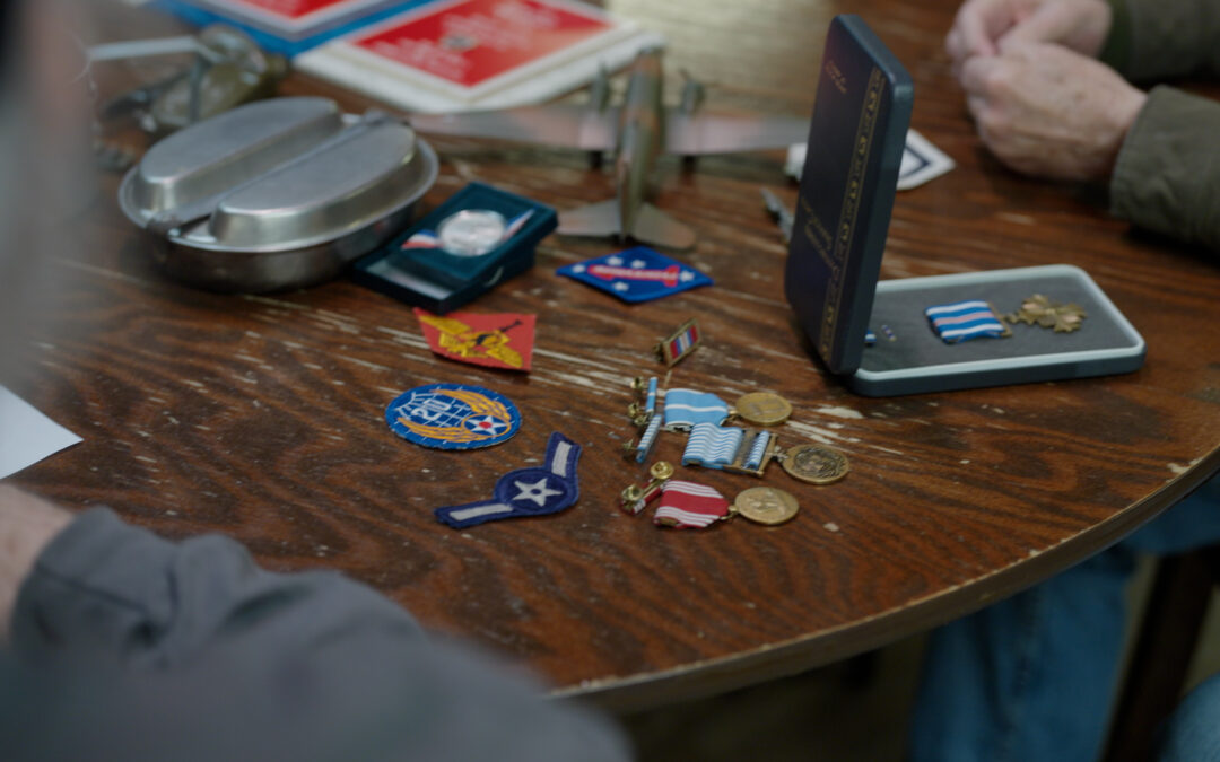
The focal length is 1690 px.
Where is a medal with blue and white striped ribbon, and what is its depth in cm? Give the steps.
Position in the image: (966, 321)
Edges: (924, 314), (1007, 325)
Span in the image = √((1007 - 924)² + (325 - 314)²) = 84 px
Real span ≈ 4.7 cm
Depth = focal length × real span / span in the image = 1690 × 4.7 / 84 = 94.6 cm
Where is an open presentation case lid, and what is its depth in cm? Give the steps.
Position in the image: (848, 191)
Edges: (828, 368), (865, 25)
Span in the image = √((865 - 828)² + (368 - 25)²) = 345 px
Real span ≈ 17.9 cm
Depth = focal length × real span / span in the image = 1690 × 17.9 / 345 = 87.7 cm
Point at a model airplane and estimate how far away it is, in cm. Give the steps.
Position in the image: (629, 143)
Edges: (414, 125), (802, 140)
Span in the image = √((802 - 414)² + (140 - 125)²) = 388 px
Real span ≈ 25.6 cm
Depth = focal length × real span / span in the image = 1690 × 25.6 / 388 = 111.5 cm
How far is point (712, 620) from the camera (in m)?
0.765
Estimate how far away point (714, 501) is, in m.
0.826
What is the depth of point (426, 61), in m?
1.230
